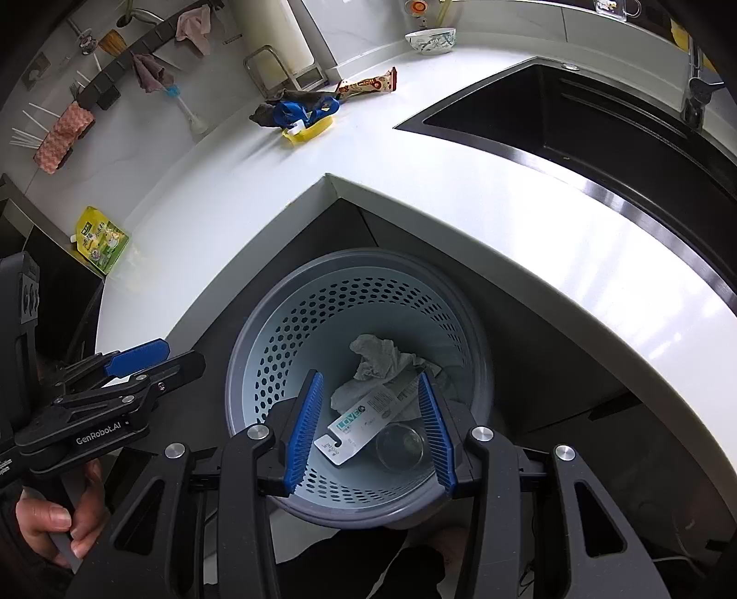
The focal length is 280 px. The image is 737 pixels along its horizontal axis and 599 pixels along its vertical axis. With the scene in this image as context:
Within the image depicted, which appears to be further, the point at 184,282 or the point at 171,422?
the point at 171,422

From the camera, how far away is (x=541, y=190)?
0.165 metres

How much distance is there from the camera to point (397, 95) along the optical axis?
1.056ft

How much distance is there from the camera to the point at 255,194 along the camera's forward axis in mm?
299

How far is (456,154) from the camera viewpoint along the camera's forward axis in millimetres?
212

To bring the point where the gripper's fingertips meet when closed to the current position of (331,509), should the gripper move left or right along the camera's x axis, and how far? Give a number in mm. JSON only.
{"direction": "left", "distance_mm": 34}

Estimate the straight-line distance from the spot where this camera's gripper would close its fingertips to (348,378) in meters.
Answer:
0.338

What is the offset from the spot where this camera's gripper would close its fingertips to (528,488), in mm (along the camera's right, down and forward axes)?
(46, 16, -65)

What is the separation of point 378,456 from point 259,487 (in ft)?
1.104

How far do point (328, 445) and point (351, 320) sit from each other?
0.566 ft

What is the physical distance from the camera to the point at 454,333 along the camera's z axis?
26.9 cm

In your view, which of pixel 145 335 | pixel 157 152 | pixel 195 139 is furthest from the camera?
pixel 195 139

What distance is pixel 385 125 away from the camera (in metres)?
0.279

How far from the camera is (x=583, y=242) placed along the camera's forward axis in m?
0.137

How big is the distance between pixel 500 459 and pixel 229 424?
0.270 meters

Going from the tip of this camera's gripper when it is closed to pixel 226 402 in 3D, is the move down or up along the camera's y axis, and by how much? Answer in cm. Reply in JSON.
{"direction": "down", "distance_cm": 5.6}

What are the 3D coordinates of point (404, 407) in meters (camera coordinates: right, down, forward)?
(0.050, 0.135, 0.399)

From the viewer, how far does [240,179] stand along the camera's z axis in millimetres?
350

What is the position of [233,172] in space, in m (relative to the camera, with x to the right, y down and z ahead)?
(-0.220, -0.229, 0.378)

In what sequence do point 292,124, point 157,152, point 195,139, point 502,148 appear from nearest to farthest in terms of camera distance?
1. point 502,148
2. point 292,124
3. point 157,152
4. point 195,139

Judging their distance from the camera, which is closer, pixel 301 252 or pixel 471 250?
pixel 471 250

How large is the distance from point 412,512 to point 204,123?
0.869 metres

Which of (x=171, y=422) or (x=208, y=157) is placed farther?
(x=208, y=157)

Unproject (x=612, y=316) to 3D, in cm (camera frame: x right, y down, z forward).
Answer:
(13.3, 0.1, 11.3)

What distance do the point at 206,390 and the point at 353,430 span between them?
8.11 inches

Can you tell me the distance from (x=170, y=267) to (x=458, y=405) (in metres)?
0.379

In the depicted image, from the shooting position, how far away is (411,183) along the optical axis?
0.211m
